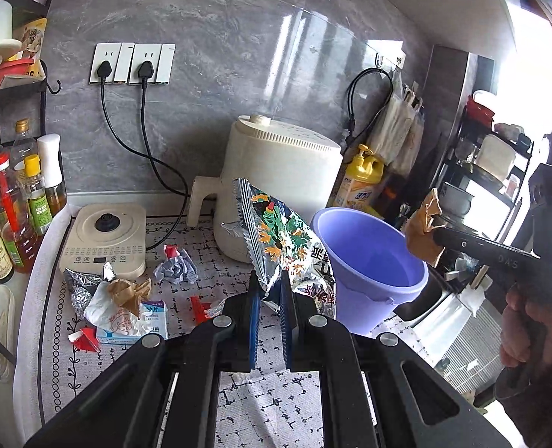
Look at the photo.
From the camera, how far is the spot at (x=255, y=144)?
roughly 0.328 m
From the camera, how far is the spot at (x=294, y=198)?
roughly 0.382 m
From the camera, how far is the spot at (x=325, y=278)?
roughly 0.152 m
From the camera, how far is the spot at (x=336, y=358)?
roughly 0.060 m
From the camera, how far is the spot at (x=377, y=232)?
roughly 0.390 m
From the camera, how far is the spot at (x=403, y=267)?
roughly 0.346 m
